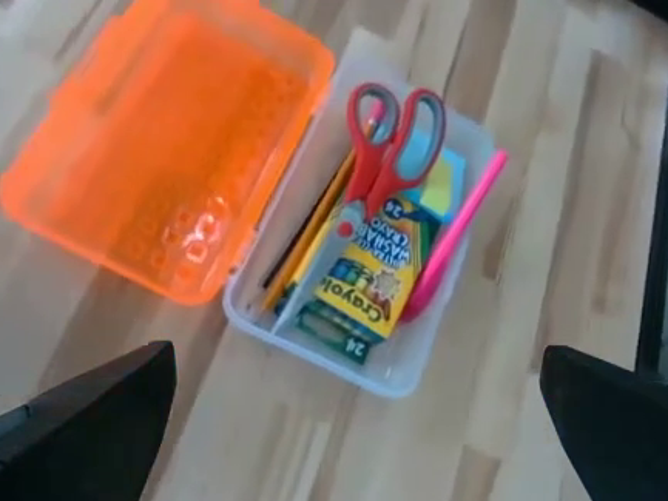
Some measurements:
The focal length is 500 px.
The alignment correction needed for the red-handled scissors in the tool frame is 33 millimeters right and 12 millimeters up.
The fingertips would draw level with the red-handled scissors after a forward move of 241 millimeters.
